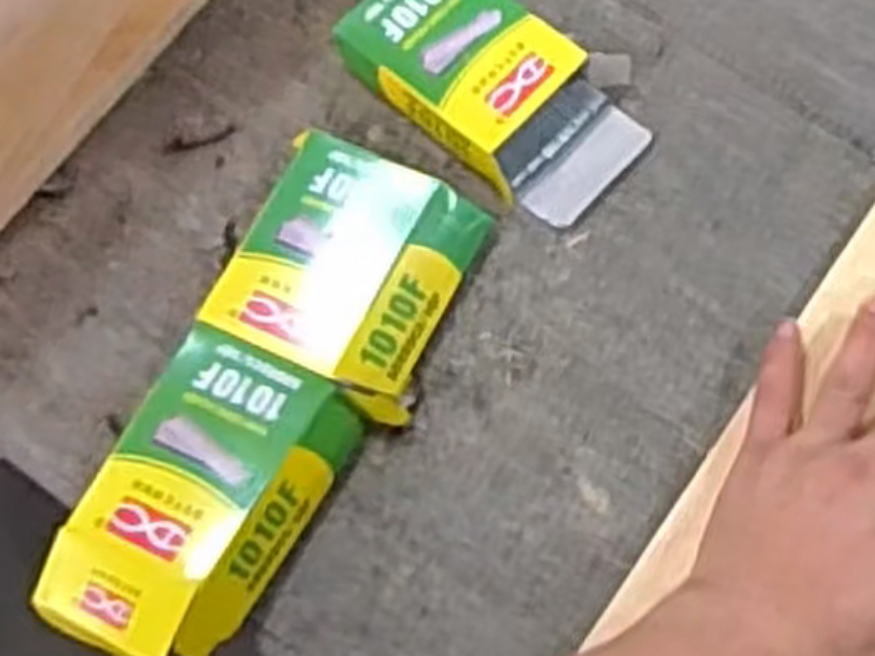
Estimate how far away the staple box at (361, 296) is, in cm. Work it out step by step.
Edges: (416, 169), (302, 371)
Physical size ~ 11.2 cm
Apparent size = sqrt((416 - 302)**2 + (371 - 169)**2) = 232 px
Focal length ~ 1290 px
Distance = focal length * physical size / apparent size = 1290 * 11.2 / 232 = 62.3 cm
